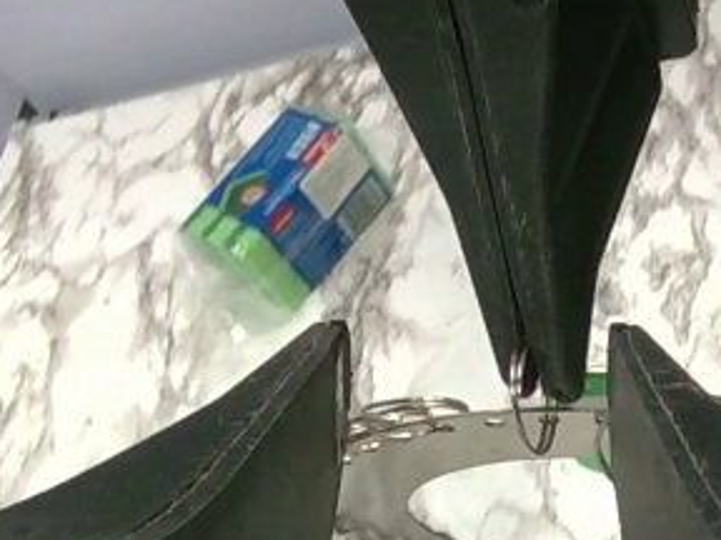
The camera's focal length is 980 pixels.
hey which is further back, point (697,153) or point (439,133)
Point (697,153).

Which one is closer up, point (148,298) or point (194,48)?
Point (148,298).

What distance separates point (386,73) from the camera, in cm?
18.2 centimeters.

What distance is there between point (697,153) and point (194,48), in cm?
50.0 centimeters.

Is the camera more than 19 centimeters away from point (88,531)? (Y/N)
N.

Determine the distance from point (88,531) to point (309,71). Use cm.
78.5 centimeters.

